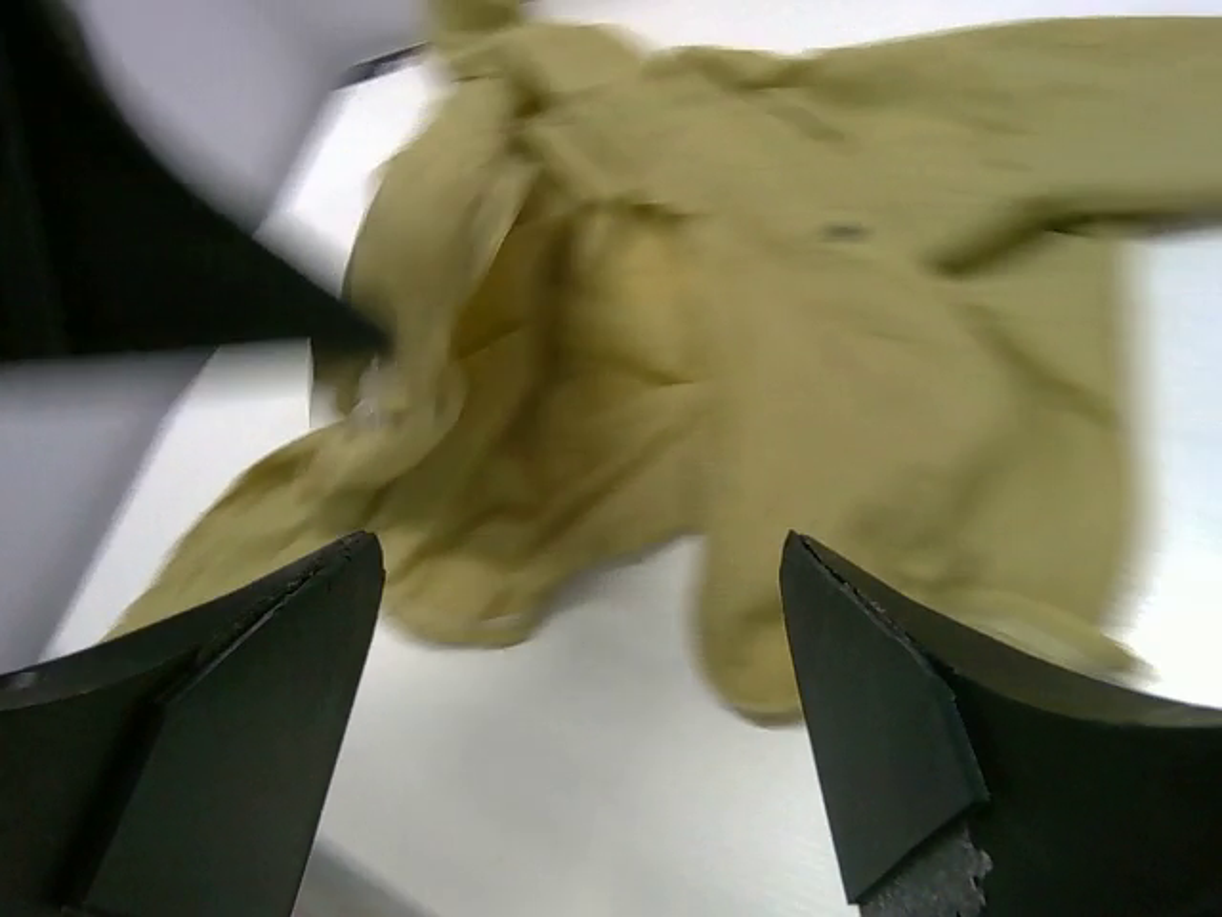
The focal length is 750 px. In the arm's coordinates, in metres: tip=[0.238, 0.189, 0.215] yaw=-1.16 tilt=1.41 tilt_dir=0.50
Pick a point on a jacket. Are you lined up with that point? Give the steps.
Jacket: at (802, 327)
Going straight down, the gripper lands at: (849, 720)
Gap right in the image ≈ 0.011 m (as if seen from straight overhead; perspective puts the point's pixel left of the landing spot)
Gap up in the image ≈ 0.177 m
Image right, in the arm's axes = (cos(yaw), sin(yaw)) = (cos(-1.16), sin(-1.16)) = (0.399, -0.917)
Image up, in the arm's axes = (-sin(yaw), cos(yaw)) = (0.917, 0.399)
Move = gap right · image right + gap up · image up = 0.011 · (0.399, -0.917) + 0.177 · (0.917, 0.399) = (0.167, 0.061) m
Goal = tip + move = (0.238, 0.189) + (0.167, 0.061) = (0.405, 0.250) m
Distance to move = √(0.167² + 0.061²) = 0.178 m
Lined up (within 0.02 m)? 0.178 ≥ 0.02, so no
